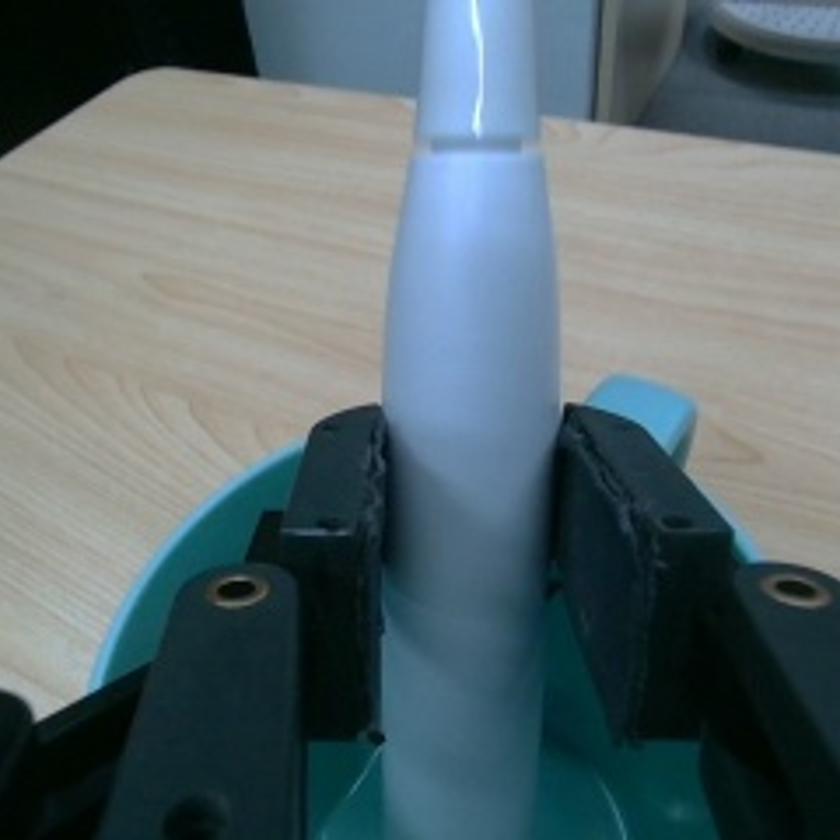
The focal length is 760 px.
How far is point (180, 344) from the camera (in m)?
0.294
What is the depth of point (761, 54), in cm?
165.3
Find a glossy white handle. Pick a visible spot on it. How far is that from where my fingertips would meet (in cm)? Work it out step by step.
Where the fingertips would meet: pixel (468, 463), depth ~ 11.2 cm
Glossy white handle: pixel (470, 404), depth ~ 8.9 cm
Forward = object depth - fingertip depth = 8.9 - 11.2 = -2.3 cm
Right of the fingertips ~ -0.2 cm
Down from the fingertips ~ -0.8 cm
Total distance = sqrt(forward**2 + right**2 + down**2) = sqrt((-2.3)**2 + (-0.2)**2 + (-0.8)**2) = 2.4 cm
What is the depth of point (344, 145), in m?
0.390
